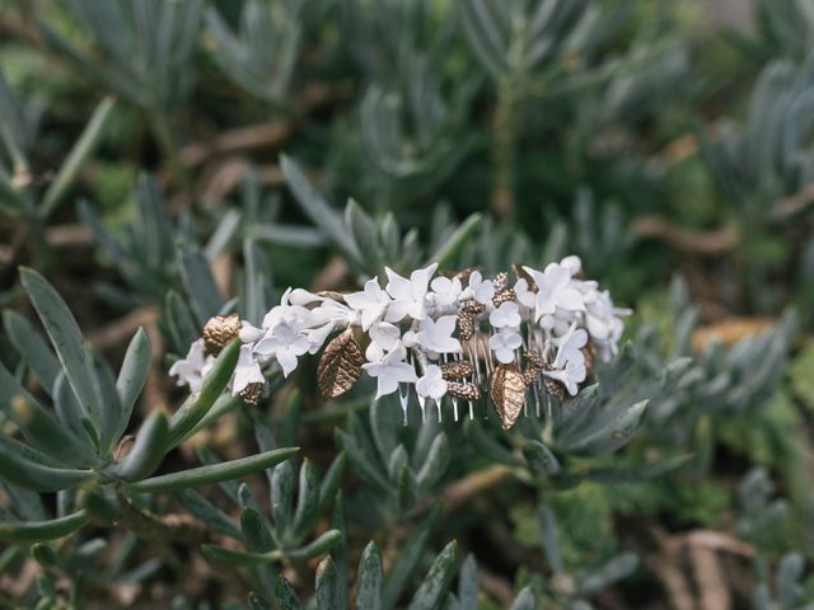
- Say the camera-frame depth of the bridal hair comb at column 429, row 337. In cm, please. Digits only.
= 44.5
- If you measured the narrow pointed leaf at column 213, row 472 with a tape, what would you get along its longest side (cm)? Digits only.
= 6.0
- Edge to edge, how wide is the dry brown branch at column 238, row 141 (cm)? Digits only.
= 1.2
